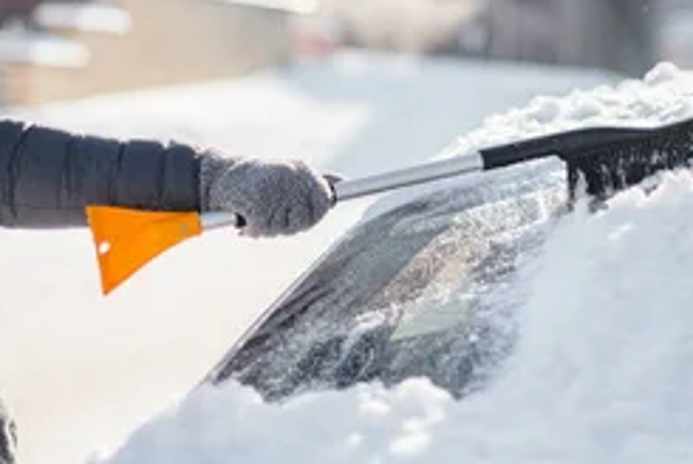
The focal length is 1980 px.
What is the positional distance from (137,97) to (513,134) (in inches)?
597

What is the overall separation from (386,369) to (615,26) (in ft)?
99.0

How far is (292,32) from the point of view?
22.0m

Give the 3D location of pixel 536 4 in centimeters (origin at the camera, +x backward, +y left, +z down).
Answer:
(-3245, -311, -373)

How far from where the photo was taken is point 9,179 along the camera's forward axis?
2.61 meters

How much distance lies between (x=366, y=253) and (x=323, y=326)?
9.5 inches

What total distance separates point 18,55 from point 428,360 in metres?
14.4

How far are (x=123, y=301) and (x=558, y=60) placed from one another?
2023 cm

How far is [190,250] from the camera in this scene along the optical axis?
12.2 metres

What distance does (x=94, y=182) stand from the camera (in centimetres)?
262

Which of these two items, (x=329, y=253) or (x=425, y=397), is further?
(x=329, y=253)

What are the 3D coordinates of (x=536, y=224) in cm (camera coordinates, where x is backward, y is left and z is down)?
(-266, -25, -1)

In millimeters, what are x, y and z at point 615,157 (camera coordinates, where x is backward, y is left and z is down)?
(-2708, -367, -103)

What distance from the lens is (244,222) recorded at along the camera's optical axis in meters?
2.66

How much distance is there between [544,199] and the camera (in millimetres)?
2747

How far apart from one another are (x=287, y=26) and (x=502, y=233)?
19199mm

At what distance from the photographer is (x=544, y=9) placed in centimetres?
3241

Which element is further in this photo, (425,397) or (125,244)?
(125,244)

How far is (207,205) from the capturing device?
8.72ft

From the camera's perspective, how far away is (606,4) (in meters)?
32.2
